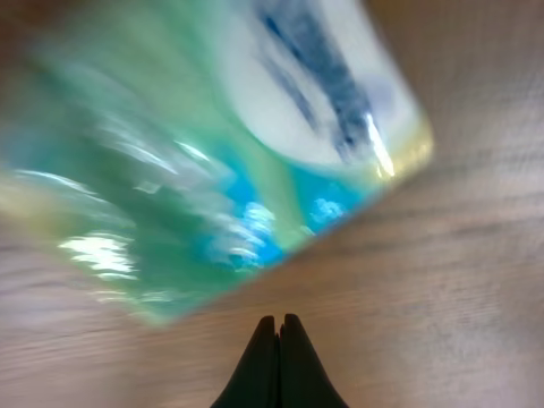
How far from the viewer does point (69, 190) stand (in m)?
0.095

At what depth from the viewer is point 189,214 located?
100 millimetres

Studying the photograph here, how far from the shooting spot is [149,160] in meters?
0.093

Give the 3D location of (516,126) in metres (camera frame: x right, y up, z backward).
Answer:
(0.061, 0.019, -0.089)

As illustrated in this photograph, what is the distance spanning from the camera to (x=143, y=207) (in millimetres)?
99

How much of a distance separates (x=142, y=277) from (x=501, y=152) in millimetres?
105

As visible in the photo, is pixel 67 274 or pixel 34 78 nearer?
pixel 34 78

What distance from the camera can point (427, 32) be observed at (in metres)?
0.078

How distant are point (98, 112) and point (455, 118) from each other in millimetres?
85

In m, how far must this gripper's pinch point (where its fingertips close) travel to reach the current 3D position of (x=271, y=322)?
0.011

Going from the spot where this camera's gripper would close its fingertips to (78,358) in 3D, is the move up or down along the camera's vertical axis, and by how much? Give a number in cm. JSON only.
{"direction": "down", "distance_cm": 2.0}

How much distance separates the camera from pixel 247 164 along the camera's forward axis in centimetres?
9.2

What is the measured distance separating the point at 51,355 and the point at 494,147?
0.152m

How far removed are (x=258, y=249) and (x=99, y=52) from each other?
6.1cm

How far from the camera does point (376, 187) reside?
9.6cm

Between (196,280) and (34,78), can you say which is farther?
(196,280)

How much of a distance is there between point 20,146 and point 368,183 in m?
0.086

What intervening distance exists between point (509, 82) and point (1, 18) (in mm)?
110

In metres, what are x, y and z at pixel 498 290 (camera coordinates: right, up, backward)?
(0.075, -0.029, -0.118)

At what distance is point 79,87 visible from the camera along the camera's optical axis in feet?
0.271

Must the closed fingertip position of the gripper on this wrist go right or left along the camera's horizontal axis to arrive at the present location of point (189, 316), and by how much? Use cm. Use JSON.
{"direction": "left", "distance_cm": 2.9}

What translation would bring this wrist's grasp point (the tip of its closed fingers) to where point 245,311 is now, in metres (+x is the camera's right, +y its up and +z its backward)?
(-0.011, -0.001, -0.024)

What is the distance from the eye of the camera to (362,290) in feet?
0.381

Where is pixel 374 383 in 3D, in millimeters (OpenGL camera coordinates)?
(40, -70, -142)

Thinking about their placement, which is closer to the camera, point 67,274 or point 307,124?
point 307,124
